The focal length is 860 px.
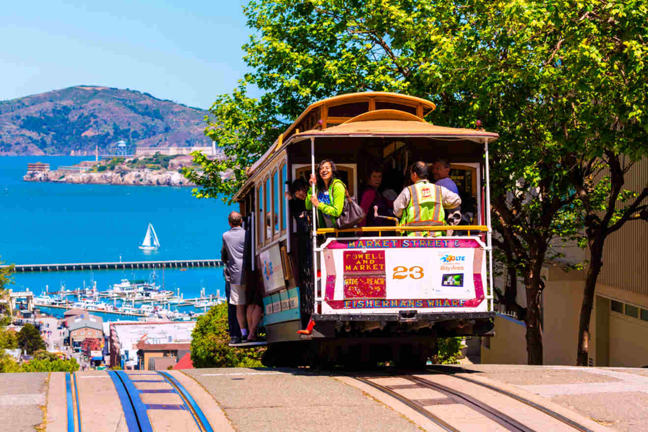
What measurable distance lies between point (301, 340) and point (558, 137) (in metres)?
6.79

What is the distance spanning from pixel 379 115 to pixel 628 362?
13610 mm

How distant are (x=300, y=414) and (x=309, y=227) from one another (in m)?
3.40

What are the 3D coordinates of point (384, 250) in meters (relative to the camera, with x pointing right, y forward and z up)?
(0.73, 10.38, -0.42)

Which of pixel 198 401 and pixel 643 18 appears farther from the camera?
pixel 643 18

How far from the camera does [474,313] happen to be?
10.5 metres

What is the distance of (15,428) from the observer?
283 inches

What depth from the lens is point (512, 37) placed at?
630 inches

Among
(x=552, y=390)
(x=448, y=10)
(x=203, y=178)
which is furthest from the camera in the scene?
(x=203, y=178)

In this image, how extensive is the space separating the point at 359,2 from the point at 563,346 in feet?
40.0

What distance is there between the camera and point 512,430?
733 centimetres

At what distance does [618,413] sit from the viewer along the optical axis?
26.2 ft

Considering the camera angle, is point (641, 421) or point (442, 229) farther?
point (442, 229)

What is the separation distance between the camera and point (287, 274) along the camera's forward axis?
12.1 metres

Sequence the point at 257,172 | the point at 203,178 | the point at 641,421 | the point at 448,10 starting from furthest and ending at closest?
1. the point at 203,178
2. the point at 448,10
3. the point at 257,172
4. the point at 641,421

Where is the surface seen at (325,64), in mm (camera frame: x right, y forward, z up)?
(46, 22969, 4075)

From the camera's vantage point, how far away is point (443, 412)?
800 centimetres

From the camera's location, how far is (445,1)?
19.2 metres

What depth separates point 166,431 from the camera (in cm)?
721

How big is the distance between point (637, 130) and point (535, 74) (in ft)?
7.58

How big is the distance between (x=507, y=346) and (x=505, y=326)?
777 millimetres

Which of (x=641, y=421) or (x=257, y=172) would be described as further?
(x=257, y=172)

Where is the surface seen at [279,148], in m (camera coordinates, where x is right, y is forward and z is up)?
(-0.62, 11.91, 0.93)
